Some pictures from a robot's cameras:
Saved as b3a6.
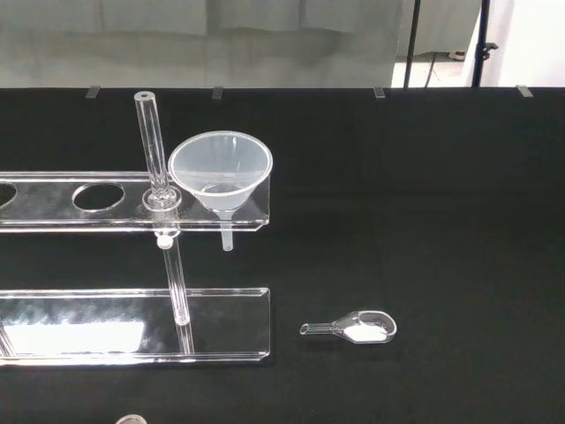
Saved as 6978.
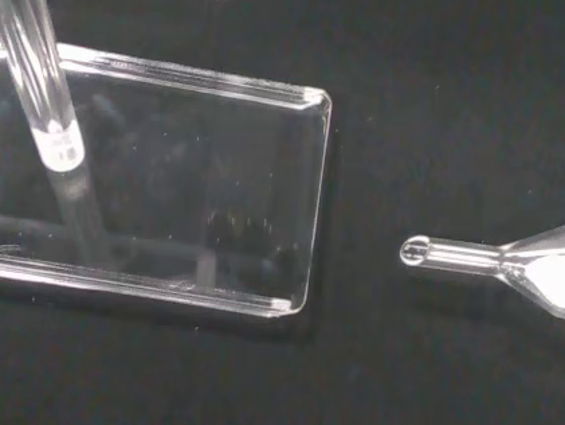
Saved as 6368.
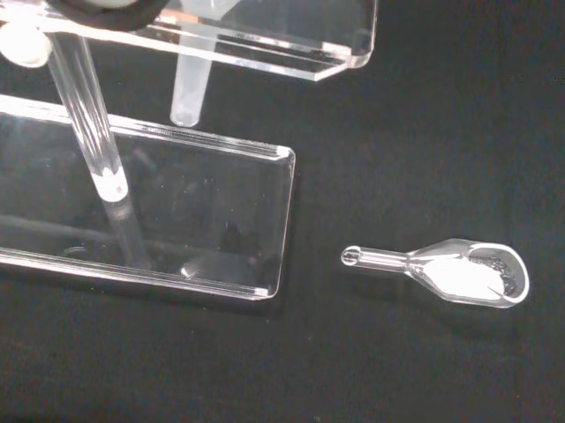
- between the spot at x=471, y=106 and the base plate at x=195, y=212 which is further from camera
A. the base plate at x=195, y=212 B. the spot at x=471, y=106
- B
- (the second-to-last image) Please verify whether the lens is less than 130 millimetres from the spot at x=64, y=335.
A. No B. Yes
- A
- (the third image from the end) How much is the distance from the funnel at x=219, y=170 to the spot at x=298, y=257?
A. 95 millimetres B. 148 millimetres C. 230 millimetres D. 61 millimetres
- C
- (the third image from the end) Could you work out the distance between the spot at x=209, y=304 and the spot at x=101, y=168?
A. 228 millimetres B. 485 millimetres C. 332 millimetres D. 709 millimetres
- C
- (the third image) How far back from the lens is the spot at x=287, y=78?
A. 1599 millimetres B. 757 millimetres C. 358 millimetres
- C
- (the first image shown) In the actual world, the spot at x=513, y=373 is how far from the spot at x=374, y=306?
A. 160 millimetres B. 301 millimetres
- A
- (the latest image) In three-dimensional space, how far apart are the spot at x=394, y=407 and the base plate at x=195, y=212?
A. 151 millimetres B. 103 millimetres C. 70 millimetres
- A
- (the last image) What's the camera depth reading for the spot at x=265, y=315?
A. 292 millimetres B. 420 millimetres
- A
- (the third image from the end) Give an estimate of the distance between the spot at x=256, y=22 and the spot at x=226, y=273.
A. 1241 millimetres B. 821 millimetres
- B
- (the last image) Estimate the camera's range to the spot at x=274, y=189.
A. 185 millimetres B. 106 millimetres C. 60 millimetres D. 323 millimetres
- D
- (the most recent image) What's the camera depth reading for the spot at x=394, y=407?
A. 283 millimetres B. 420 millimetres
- A
